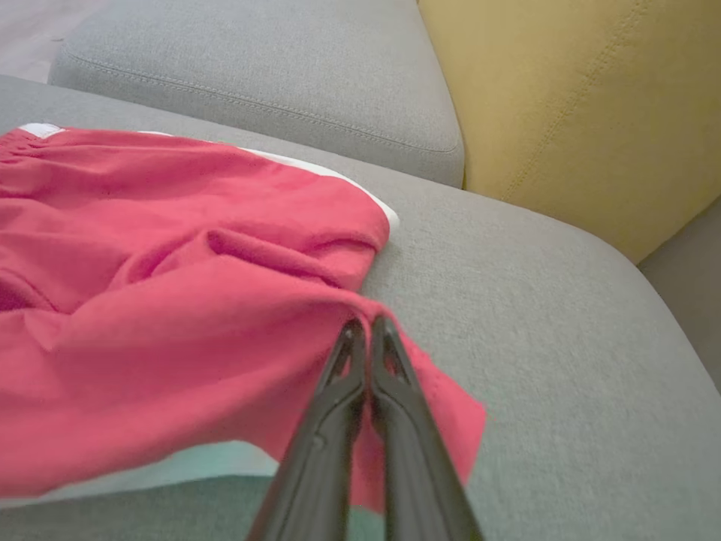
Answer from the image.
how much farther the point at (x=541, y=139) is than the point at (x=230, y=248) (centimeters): 29
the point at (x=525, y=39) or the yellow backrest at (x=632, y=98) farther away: point at (x=525, y=39)
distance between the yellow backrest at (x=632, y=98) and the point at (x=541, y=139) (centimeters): 10
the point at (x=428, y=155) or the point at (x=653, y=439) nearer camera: point at (x=653, y=439)
